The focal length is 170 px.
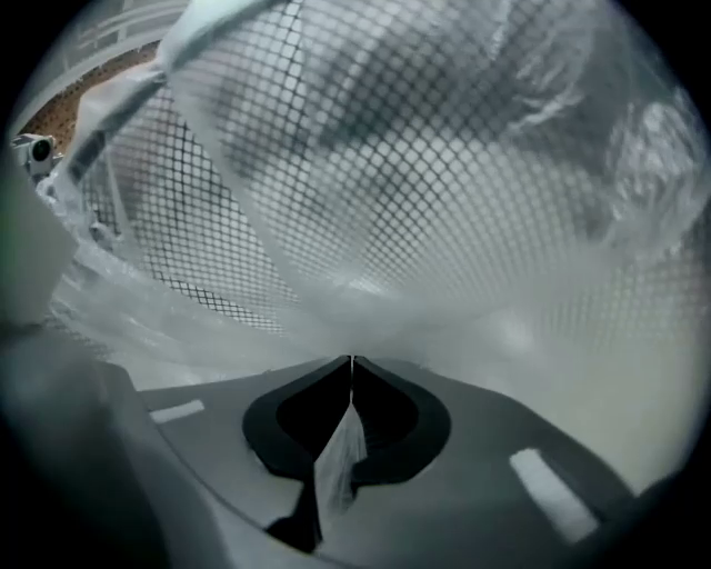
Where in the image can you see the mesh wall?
(334,166)

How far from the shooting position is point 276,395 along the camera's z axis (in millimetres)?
58
